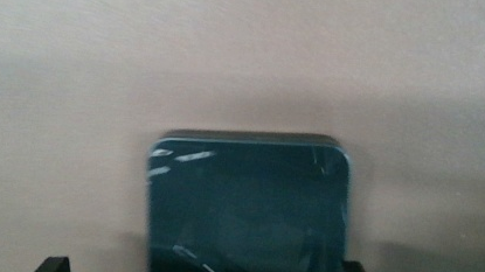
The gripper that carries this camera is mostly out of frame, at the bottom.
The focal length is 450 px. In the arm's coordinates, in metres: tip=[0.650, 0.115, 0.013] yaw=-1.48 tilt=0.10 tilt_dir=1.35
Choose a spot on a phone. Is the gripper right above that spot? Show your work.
Phone: pixel (249, 204)
Spot straight below the gripper: (210, 262)
Gap right in the picture ≈ 0.015 m
Gap up in the picture ≈ 0.023 m
Picture right, in the arm's axes = (cos(yaw), sin(yaw)) = (cos(-1.48), sin(-1.48)) = (0.091, -0.996)
Picture up, in the arm's axes = (-sin(yaw), cos(yaw)) = (0.996, 0.091)
Move = gap right × picture right + gap up × picture up = 0.015 × (0.091, -0.996) + 0.023 × (0.996, 0.091) = (0.024, -0.013) m
New position = tip + move = (0.650, 0.115) + (0.024, -0.013) = (0.674, 0.102) m
Length of the move = √(0.024² + (-0.013)²) = 0.027 m
Lined up (within 0.02 m)? 0.027 ≥ 0.02, so no
